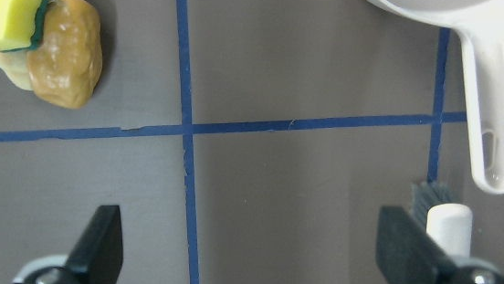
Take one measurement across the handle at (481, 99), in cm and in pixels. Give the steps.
Real span ≈ 13.3 cm
Edges: (481, 27), (481, 188)
Span in pixels = 188 − 27 = 161 px
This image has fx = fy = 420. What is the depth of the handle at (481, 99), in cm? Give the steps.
Depth = focal length × real span / span in pixels = 420 × 13.3 / 161 = 34.7 cm
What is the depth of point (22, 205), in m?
0.410
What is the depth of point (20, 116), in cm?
39.1
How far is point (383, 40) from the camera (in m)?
0.396
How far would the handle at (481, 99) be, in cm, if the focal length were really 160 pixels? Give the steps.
Depth = focal length × real span / span in pixels = 160 × 13.3 / 161 = 13.2 cm
